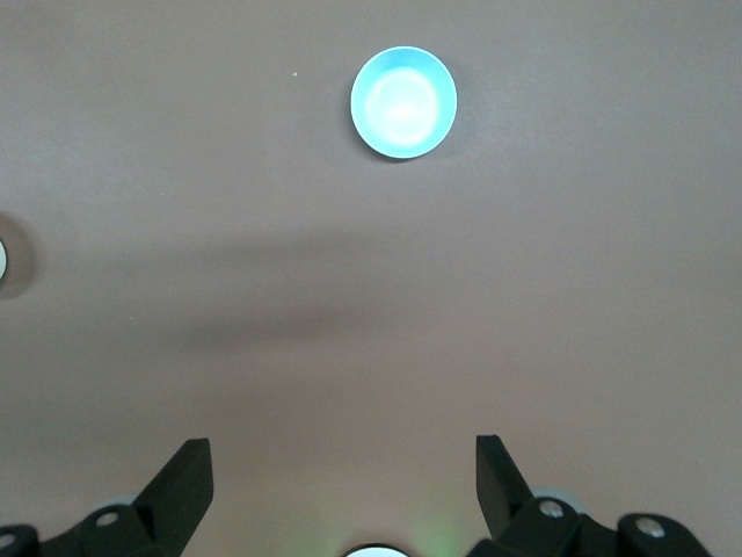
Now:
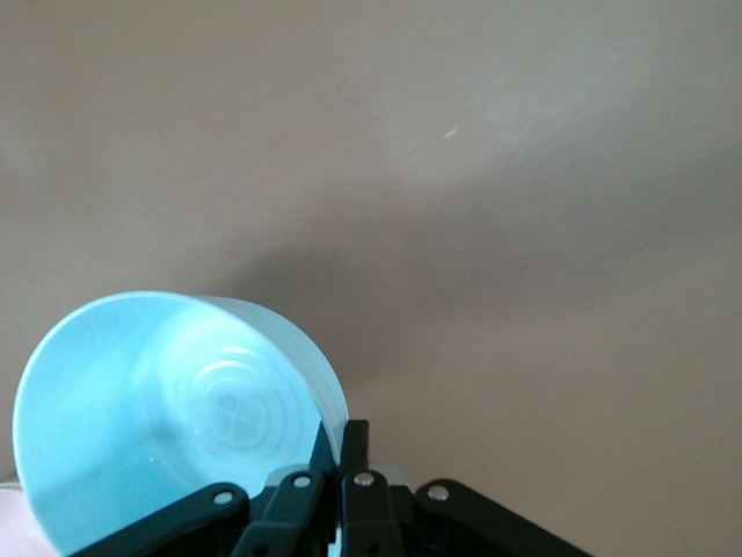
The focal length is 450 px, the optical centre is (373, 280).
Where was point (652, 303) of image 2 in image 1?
[385, 198]
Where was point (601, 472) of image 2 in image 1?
[338, 294]
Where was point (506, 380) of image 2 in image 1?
[297, 223]
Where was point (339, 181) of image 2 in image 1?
[228, 74]
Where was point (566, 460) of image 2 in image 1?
[321, 282]
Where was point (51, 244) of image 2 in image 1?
[21, 51]
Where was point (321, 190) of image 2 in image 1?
[216, 76]
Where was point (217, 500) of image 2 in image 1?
on the gripper
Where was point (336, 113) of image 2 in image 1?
[237, 32]
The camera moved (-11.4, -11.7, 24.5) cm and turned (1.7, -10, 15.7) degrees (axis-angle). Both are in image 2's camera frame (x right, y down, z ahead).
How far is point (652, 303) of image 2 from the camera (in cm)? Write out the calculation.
In image 1: (385, 198)
Lens distortion: small
Corrected for the turn = (385, 198) rotated by (-1.7, 10, -15.7) degrees = (442, 199)
Shift in x = 442 - 652 = -210 px
Pixels from centre = 442 - 373 = 69 px
Depth = (focal length * move right - pixels from centre * move ahead) / shift = (450 * (-11.4) - 69 * 24.5) / (-210) = (-5130 - 1690.5) / (-210) = -6820.5 / (-210) = 32.5 cm
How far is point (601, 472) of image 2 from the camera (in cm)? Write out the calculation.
In image 1: (338, 294)
Lens distortion: small
Corrected for the turn = (338, 294) rotated by (-1.7, 10, -15.7) degrees = (423, 306)
Shift in x = 423 - 601 = -178 px
Pixels from centre = 423 - 373 = 50 px
Depth = (focal length * move right - pixels from centre * move ahead) / shift = (450 * (-11.4) - 50 * 24.5) / (-178) = (-5130 - 1225) / (-178) = -6355 / (-178) = 35.7 cm
